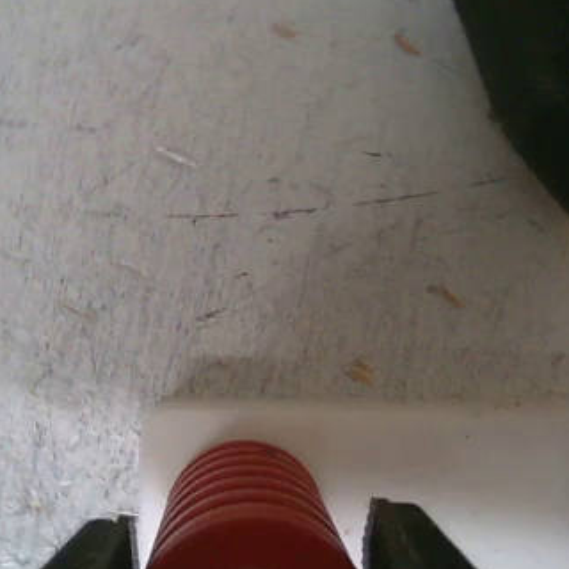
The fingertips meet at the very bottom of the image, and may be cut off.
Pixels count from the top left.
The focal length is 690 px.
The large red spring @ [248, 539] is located 16 mm from the end effector's fingertips.
